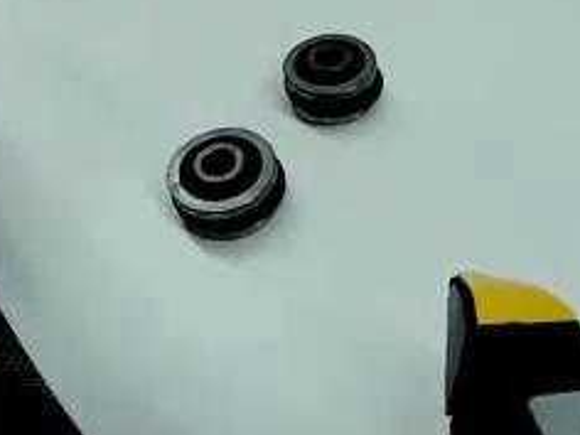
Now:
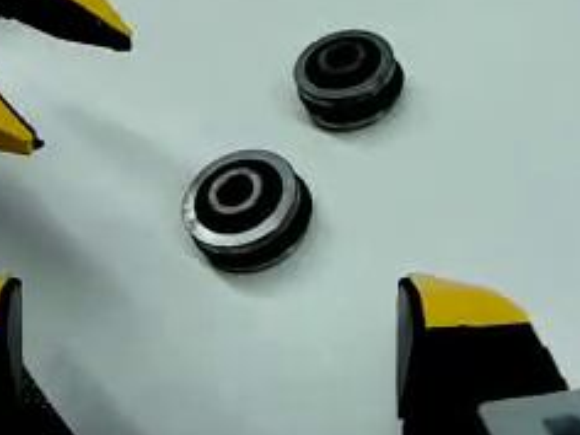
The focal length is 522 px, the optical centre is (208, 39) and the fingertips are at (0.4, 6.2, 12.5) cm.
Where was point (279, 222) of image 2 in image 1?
[255, 196]
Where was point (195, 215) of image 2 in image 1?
[179, 179]
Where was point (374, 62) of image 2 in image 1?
[359, 66]
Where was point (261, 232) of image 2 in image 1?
[238, 202]
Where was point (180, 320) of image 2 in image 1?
[154, 273]
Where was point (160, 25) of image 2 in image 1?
[147, 0]
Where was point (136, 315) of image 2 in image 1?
[110, 262]
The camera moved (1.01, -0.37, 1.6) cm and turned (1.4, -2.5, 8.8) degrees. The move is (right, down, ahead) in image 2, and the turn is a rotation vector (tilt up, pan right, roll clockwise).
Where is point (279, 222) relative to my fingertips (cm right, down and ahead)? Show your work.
In image 1: (255, 196)
Lens distortion: small
With the camera's turn undone = (255, 196) rotated by (-1.4, 2.5, -8.8) degrees = (303, 200)
Parallax in x = 303 - 279 = 24 px
Pixels from centre = 303 - 208 = 95 px
Depth = (focal length * move right - pixels from centre * move ahead) / parallax = (522 * 1.01 - 95 * 1.6) / 24 = (527.22 - 152) / 24 = 375.22 / 24 = 15.6 cm
Right of the camera ≈ 2.2 cm
Down from the camera ≈ 5.8 cm
Offset = (right, down, depth) - fingertips = (2.2, 5.8, 15.6) - (0.4, 6.2, 12.5) = (1.8, -0.4, 3.1) cm
Between the fingers? no
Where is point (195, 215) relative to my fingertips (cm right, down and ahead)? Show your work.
In image 1: (179, 179)
Lens distortion: small
With the camera's turn undone = (179, 179) rotated by (-1.4, 2.5, -8.8) degrees = (224, 194)
Parallax in x = 224 - 195 = 29 px
Pixels from centre = 224 - 208 = 16 px
Depth = (focal length * move right - pixels from centre * move ahead) / parallax = (522 * 1.01 - 16 * 1.6) / 29 = (527.22 - 25.6) / 29 = 501.62 / 29 = 17.3 cm
Right of the camera ≈ -0.5 cm
Down from the camera ≈ 6.0 cm
Offset = (right, down, depth) - fingertips = (-0.5, 6.0, 17.3) - (0.4, 6.2, 12.5) = (-0.9, -0.2, 4.8) cm
Between the fingers? no
